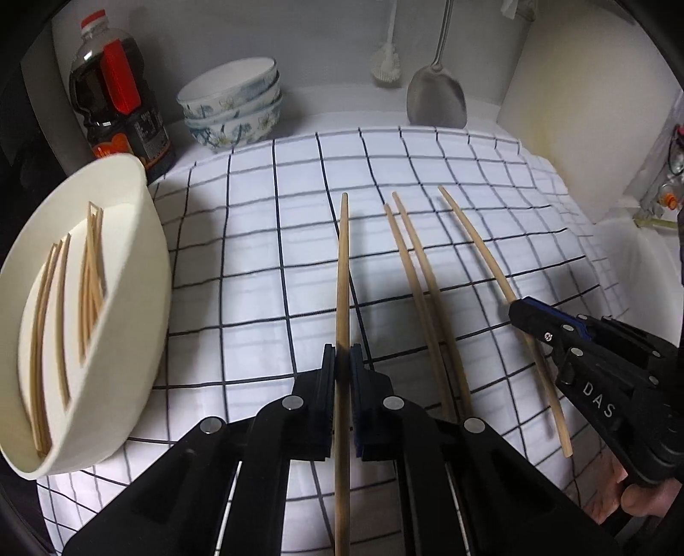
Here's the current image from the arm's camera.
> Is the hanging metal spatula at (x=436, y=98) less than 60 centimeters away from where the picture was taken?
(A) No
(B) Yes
B
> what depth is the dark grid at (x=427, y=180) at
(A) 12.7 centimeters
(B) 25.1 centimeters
B
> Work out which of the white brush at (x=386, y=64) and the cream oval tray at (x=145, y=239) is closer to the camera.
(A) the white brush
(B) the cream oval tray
B
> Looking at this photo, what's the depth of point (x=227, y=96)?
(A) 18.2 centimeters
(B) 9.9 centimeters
A
